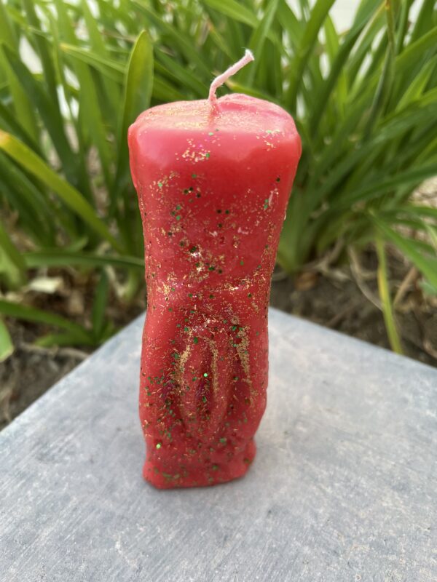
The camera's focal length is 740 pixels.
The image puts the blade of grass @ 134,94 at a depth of 411 mm.
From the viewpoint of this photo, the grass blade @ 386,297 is 471 mm away.
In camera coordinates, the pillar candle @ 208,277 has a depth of 306 mm.
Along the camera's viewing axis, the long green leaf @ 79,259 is 463 mm out.
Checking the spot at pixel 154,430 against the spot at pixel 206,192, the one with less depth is the spot at pixel 206,192.
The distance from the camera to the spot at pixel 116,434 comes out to 395 mm.
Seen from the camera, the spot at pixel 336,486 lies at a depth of 371 mm.
